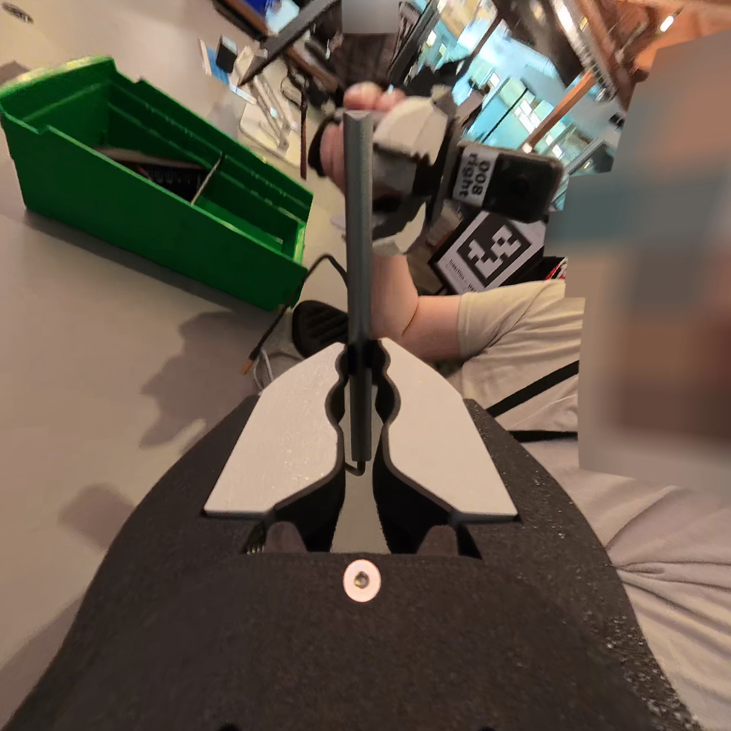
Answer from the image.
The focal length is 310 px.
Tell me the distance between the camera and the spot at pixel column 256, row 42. Close to 128.4 centimeters.
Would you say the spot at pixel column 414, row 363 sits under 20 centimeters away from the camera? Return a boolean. true
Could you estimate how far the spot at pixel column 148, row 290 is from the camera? The depth is 34.4 centimeters.
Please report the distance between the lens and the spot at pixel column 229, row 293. 40.9 centimeters, roughly.
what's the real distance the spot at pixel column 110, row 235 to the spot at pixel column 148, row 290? 7.1 centimeters or so.
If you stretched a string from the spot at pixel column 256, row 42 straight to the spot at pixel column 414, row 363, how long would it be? The distance is about 185.1 centimeters.
